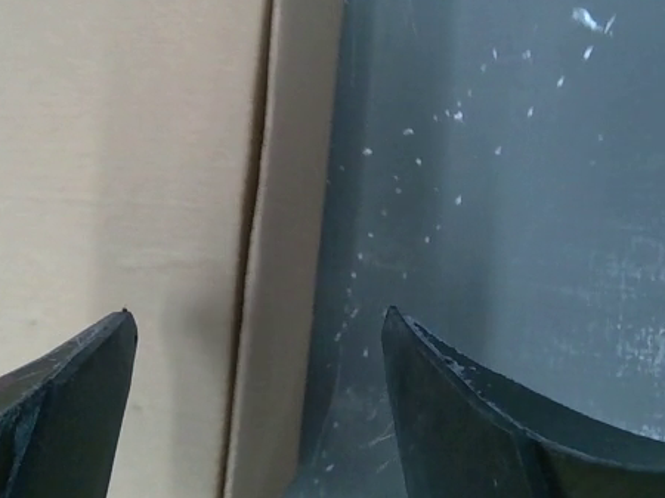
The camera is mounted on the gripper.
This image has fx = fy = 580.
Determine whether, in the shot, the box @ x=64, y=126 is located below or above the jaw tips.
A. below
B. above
B
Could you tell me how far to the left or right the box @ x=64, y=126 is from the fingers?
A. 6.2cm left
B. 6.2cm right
A
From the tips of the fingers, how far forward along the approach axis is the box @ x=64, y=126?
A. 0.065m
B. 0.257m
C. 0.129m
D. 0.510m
A
